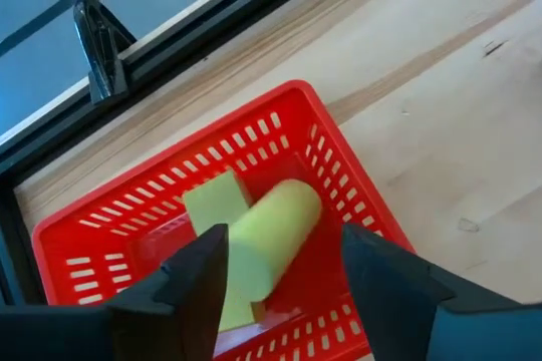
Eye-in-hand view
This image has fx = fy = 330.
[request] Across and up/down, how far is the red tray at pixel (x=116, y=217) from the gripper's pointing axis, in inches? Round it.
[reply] Aligning the claw with the red tray at pixel (x=116, y=217) in gripper coordinates takes 4 inches to the left and 1 inch down.
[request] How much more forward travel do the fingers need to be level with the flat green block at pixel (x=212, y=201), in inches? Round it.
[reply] Roughly 2 inches ahead of the tips.
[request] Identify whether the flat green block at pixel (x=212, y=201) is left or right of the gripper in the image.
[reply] Left, no doubt.
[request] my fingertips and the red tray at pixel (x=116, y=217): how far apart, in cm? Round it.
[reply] The red tray at pixel (x=116, y=217) is 11 centimetres away.
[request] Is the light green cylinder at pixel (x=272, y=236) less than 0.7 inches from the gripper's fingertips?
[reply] no
